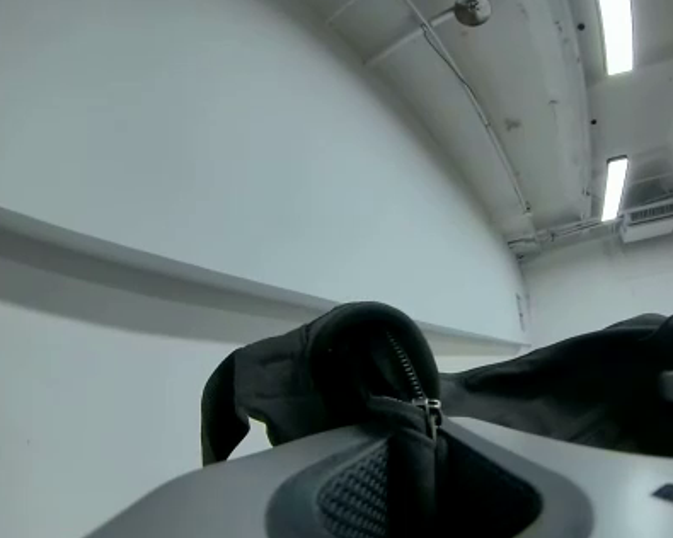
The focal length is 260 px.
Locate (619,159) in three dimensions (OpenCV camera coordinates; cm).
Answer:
(217.5, -100.1, 121.0)

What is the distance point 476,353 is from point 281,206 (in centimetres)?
182.6

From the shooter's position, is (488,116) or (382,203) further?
(488,116)

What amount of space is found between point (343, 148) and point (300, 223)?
47.3 cm

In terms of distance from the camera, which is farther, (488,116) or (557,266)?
(557,266)

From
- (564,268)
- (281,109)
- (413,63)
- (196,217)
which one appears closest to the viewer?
(196,217)

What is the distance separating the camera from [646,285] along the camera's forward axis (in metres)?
1.901

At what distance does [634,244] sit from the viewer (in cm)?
213.8

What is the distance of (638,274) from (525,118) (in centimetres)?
293.3

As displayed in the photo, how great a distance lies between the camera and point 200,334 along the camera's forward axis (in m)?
0.700

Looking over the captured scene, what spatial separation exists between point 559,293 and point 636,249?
55.39 inches

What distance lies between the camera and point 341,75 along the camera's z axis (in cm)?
124.1

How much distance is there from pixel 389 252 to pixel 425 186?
0.724m

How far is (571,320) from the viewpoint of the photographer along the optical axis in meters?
2.643

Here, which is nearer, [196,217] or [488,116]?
[196,217]

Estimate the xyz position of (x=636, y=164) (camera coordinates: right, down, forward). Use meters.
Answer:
(3.243, -1.362, 1.574)

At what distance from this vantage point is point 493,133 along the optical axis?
64.95 inches

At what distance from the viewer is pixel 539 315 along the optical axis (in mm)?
3029

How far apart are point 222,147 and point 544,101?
2.353 m

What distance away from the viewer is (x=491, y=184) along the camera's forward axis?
2.246 meters

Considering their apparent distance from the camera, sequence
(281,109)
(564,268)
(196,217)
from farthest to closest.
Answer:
(564,268) → (281,109) → (196,217)

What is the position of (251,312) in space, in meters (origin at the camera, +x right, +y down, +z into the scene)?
(-0.265, 0.130, 0.811)

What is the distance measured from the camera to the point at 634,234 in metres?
1.954
